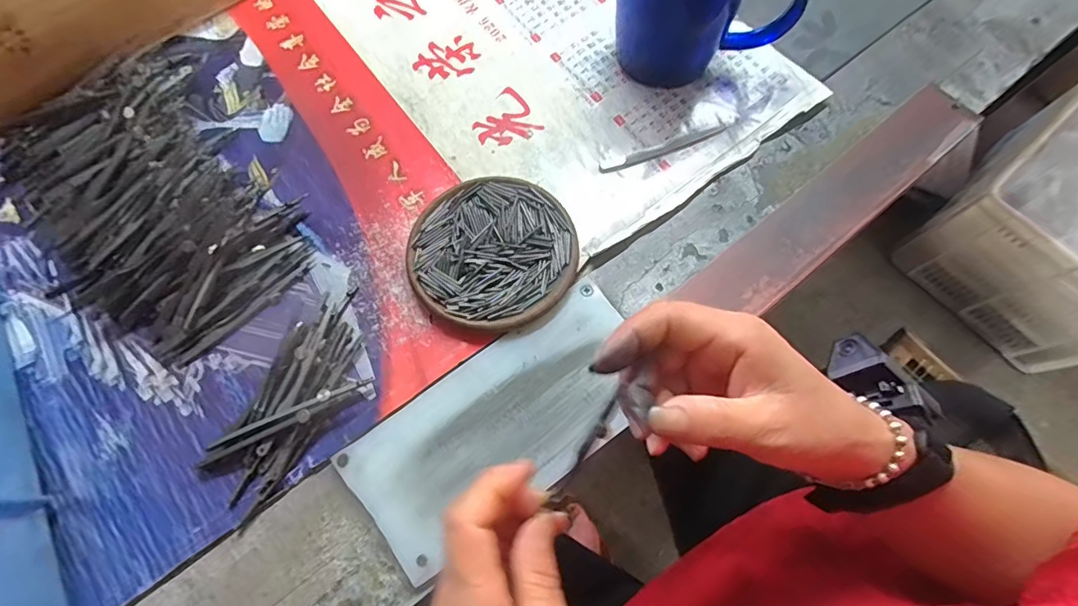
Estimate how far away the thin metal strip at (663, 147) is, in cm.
38.4
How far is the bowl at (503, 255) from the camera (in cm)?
35.3
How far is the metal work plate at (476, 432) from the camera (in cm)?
31.9
